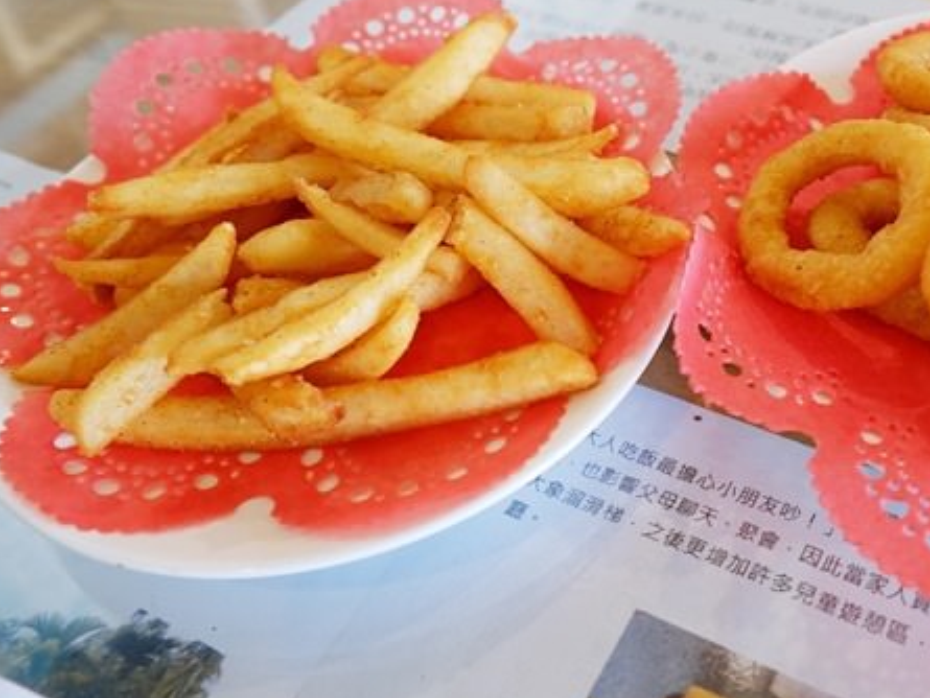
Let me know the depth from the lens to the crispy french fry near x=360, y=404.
approximately 38.0 centimetres

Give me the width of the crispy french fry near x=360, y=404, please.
approximately 1.2 centimetres

